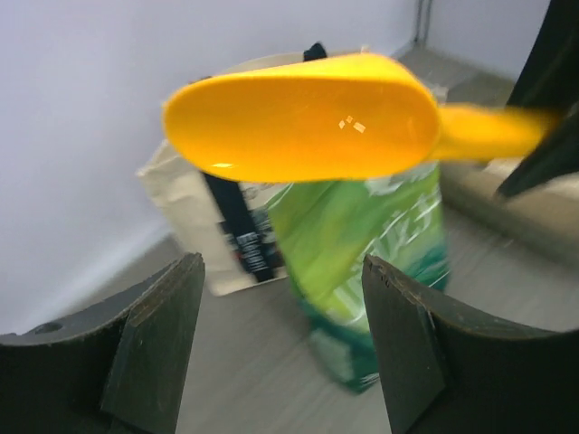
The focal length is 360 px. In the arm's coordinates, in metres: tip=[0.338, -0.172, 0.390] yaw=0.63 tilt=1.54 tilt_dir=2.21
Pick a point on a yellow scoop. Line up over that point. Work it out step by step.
Yellow scoop: pixel (353, 117)
Going straight down, the gripper lands at: (327, 413)
Gap right in the picture: about 0.037 m
Gap up in the picture: about 0.057 m
Picture right, in the arm's axes = (cos(yaw), sin(yaw)) = (cos(0.63), sin(0.63)) = (0.808, 0.589)
Picture up, in the arm's axes = (-sin(yaw), cos(yaw)) = (-0.589, 0.808)
Move = gap right * picture right + gap up * picture up = 0.037 * (0.808, 0.589) + 0.057 * (-0.589, 0.808) = (-0.004, 0.068) m
Target = tip + move = (0.338, -0.172) + (-0.004, 0.068) = (0.334, -0.104) m
Distance to move = sqrt((-0.004)^2 + 0.068^2) = 0.068 m
Lined up to begin with (within 0.02 m)? 0.068 >= 0.02, so no
